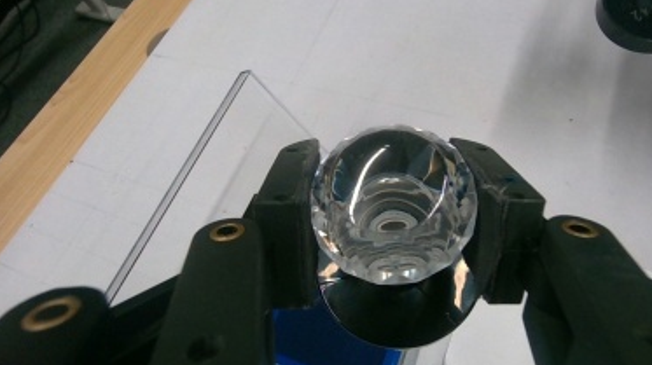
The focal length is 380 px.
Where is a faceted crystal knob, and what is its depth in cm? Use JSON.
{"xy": [392, 185], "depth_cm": 9.8}
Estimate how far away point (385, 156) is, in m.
0.10
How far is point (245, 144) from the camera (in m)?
0.29
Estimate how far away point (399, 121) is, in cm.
28.3
